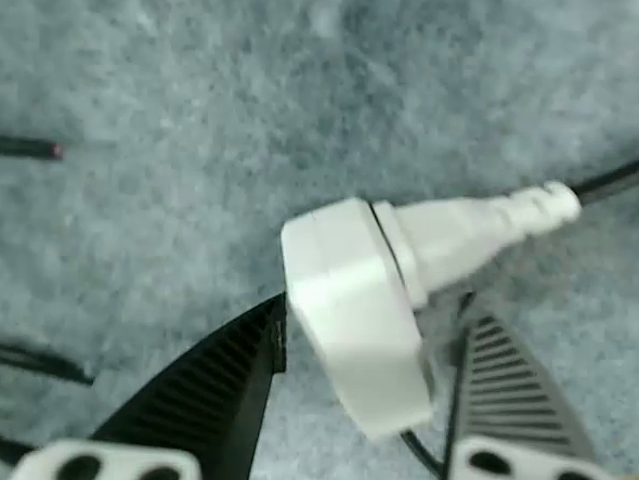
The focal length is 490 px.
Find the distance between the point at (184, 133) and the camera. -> I'd estimate 9.8 cm.
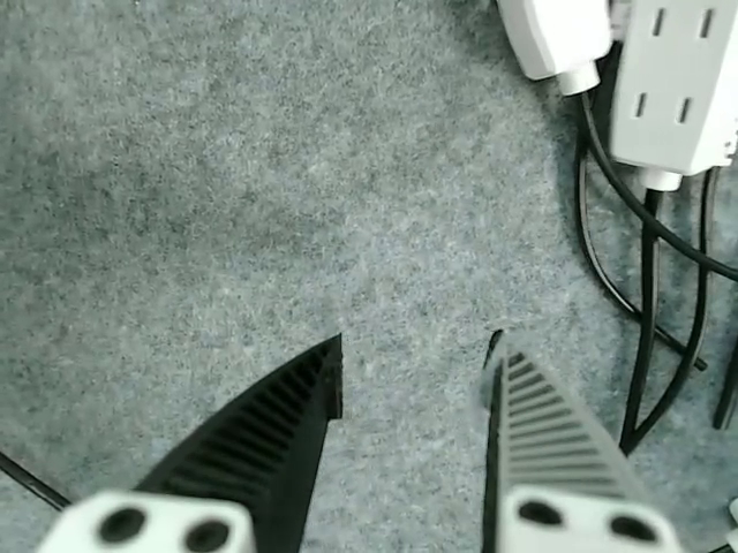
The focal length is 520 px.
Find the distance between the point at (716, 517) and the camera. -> I'd estimate 20.3 cm.
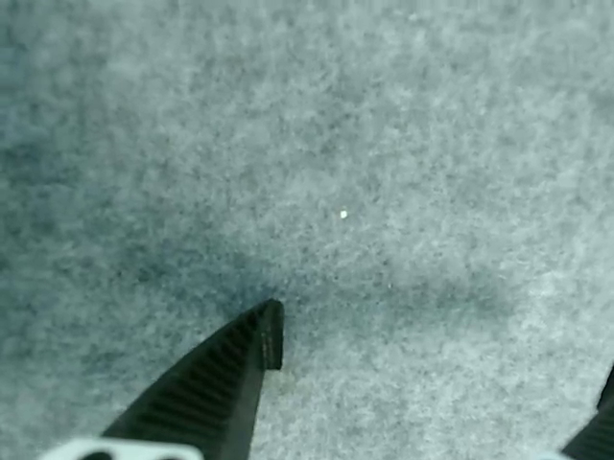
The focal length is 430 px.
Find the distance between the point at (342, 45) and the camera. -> I'd estimate 11.0 cm.
